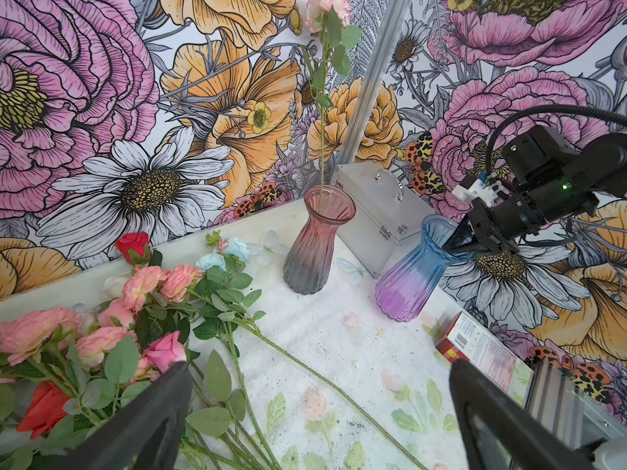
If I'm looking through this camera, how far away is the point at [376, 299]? 24.7 in
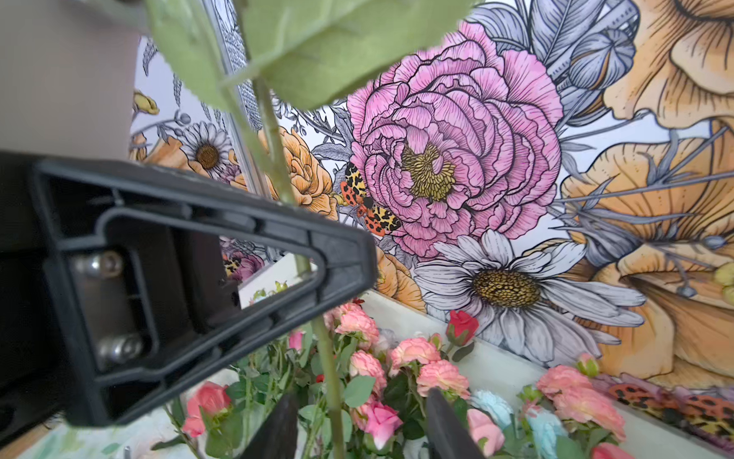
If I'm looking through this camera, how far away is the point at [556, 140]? 13.7 in
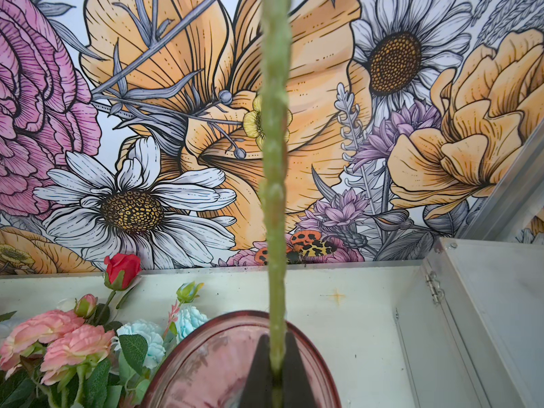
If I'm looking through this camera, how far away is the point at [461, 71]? 10.0 in
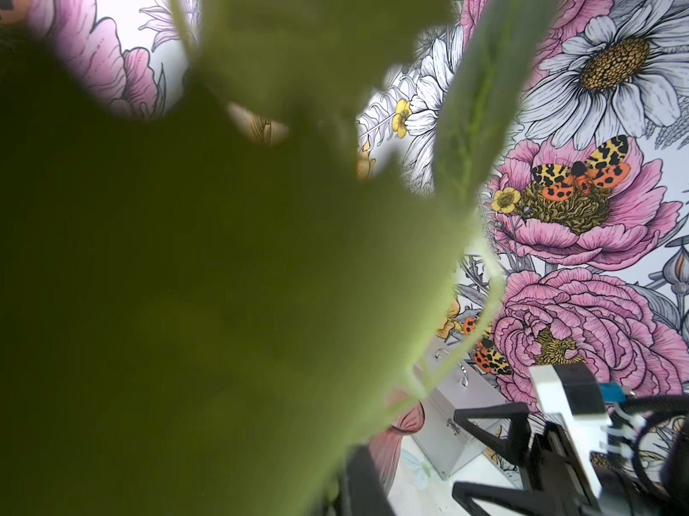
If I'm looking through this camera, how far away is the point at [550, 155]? 25.2 in
